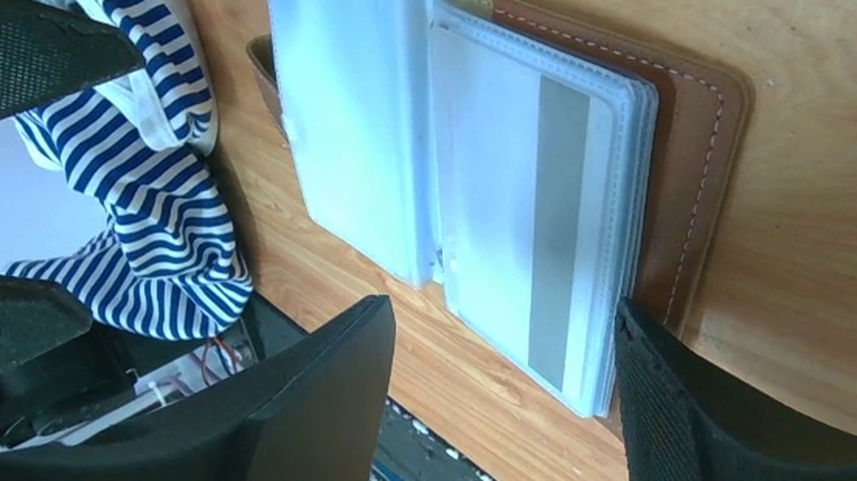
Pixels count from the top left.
Q1. Gripper fingertips to the brown stitched cover @ (705, 106), straight line: at most 4.1 cm? Reply YES or NO.
A1. NO.

Q2. gripper goes 7 cm forward, fingertips short of the card holder @ (472, 137)? Reply YES or NO.
A2. NO.

Q3. From the camera's view, does the card holder @ (472, 137) sit to the right or to the left of the brown stitched cover @ (705, 106)?
A3. Left.

